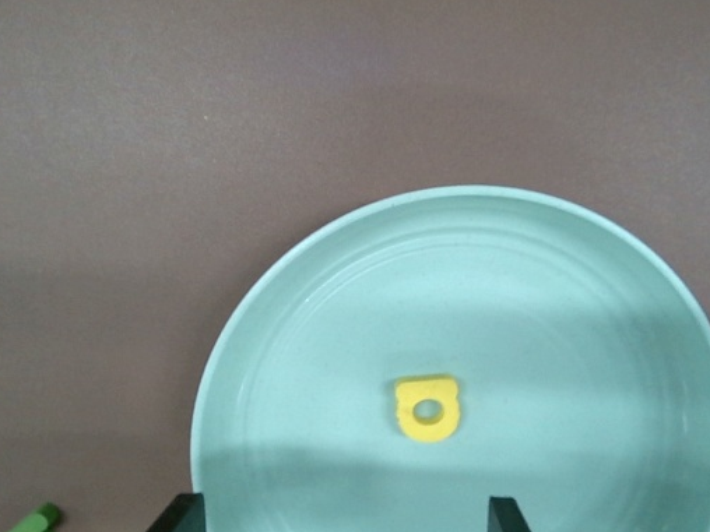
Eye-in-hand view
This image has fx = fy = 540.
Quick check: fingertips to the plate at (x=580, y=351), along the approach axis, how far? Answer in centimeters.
5.0 cm
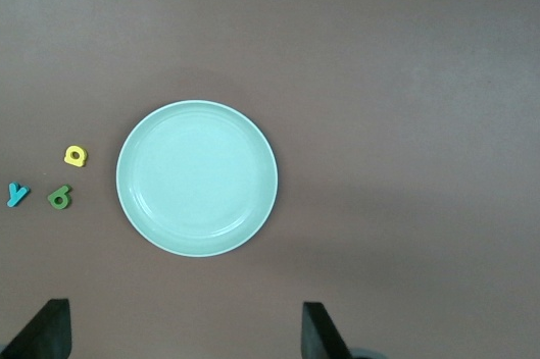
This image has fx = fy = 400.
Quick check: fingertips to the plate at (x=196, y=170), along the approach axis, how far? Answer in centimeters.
34.4 cm
